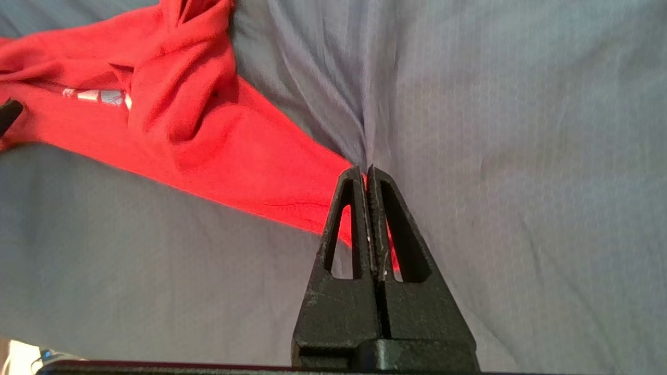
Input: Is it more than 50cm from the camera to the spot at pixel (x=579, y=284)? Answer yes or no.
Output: No.
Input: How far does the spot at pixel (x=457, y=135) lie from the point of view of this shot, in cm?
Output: 27cm.
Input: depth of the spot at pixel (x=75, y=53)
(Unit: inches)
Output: 14in.
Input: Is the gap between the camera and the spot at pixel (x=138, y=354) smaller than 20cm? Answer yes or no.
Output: No.
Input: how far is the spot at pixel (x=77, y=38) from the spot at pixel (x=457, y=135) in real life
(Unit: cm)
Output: 39cm.
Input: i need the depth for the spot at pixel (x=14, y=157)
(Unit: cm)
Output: 41cm.
